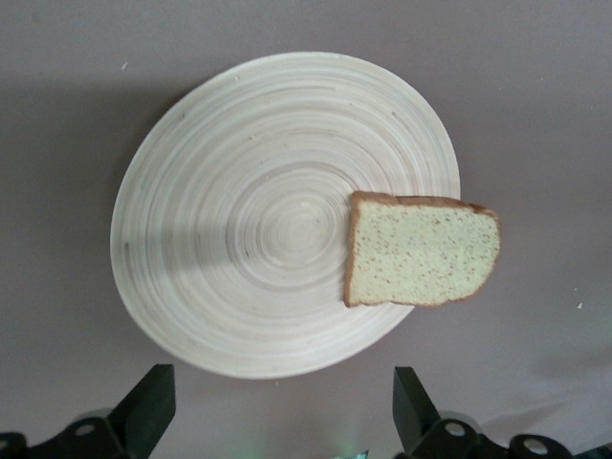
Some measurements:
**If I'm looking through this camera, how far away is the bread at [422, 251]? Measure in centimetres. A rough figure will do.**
34 centimetres

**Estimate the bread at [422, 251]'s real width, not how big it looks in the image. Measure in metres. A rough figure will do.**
0.14 metres

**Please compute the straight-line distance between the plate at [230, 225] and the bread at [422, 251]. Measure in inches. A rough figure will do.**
7 inches

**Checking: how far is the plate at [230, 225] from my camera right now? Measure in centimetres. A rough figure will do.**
31 centimetres

